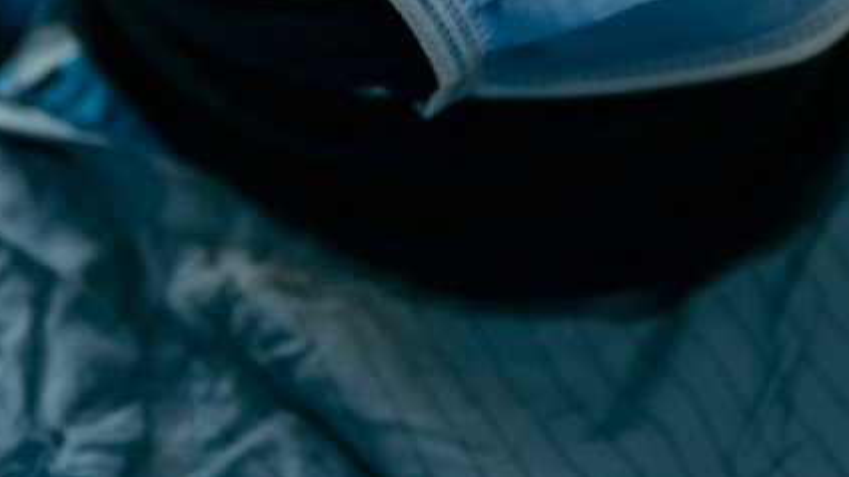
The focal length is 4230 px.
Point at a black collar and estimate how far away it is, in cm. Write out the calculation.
Location: (468, 158)
Edges: (96, 62), (804, 206)
Span in the image = √((804 − 96)² + (206 − 62)²) = 722 px
Actual span ≈ 14.7 cm
Depth = focal length × actual span ÷ span in the image = 4230 × 14.7 ÷ 722 = 86.1 cm
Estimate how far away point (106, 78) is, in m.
0.92
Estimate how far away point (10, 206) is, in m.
0.90
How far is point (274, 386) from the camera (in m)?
0.86
